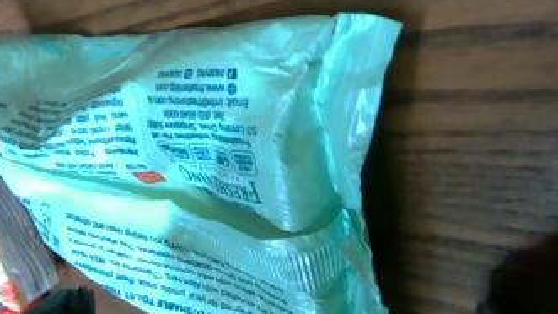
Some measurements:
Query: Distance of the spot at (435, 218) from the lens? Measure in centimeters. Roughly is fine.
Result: 10
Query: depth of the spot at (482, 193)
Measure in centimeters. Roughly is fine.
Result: 9
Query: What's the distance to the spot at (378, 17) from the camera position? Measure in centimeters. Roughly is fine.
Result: 8
